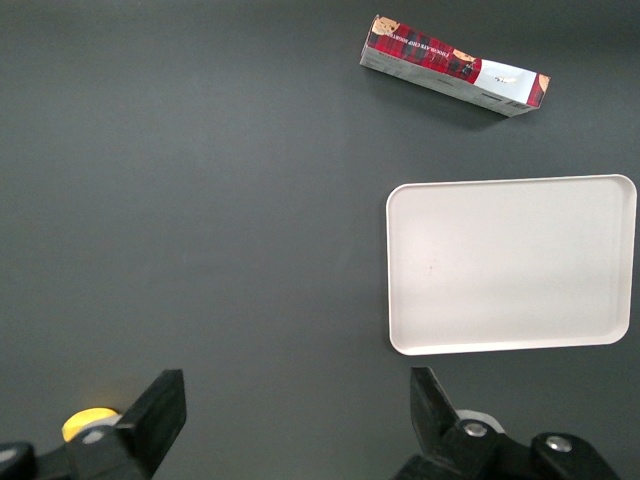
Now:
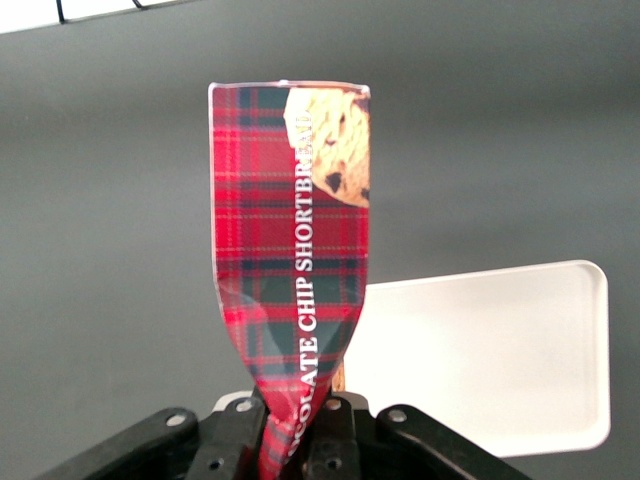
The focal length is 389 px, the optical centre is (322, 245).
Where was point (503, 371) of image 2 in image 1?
[542, 270]
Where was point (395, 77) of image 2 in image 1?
out of view
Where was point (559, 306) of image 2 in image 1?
[593, 214]
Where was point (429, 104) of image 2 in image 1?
[498, 27]
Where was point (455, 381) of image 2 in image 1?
[500, 277]
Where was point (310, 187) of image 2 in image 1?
out of view
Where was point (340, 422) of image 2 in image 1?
on the gripper
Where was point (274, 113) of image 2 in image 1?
out of view
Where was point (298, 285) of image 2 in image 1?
out of view
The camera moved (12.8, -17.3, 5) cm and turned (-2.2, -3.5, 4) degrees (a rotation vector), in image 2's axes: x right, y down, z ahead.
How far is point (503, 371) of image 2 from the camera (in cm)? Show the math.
Match in image 1: (542, 270)
Lens distortion: small
Corrected for the turn = (542, 270) rotated by (2.2, 3.5, -4) degrees = (575, 239)
Shift in y = 239 − 371 = -132 px
Pixels from centre = 239 − 245 = -6 px
Depth = (focal length × move down − pixels from centre × move ahead) / shift = (389 × (-17.3) − (-6) × 5) / (-132) = (-6729.7 − (-30)) / (-132) = -6699.7 / (-132) = 50.8 cm
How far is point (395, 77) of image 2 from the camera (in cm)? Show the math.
Match in image 1: out of view, so can't triangulate
Depth by eye ≈ 45.5 cm
